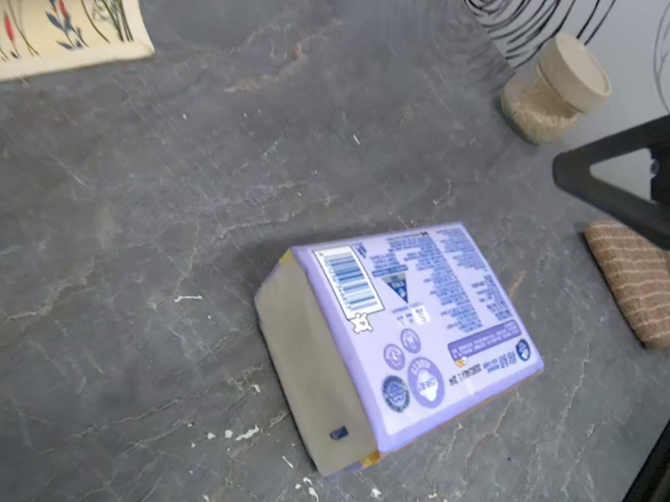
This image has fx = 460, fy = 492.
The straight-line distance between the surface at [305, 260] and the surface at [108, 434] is 11.5 cm.
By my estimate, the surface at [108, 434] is 18.4 cm from the camera.
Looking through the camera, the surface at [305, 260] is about 21.6 cm away.
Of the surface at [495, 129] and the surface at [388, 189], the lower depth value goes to the surface at [388, 189].
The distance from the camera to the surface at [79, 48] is 27.3 cm.
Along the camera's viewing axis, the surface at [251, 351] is 24.3 cm out.
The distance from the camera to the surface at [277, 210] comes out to 30.2 cm.
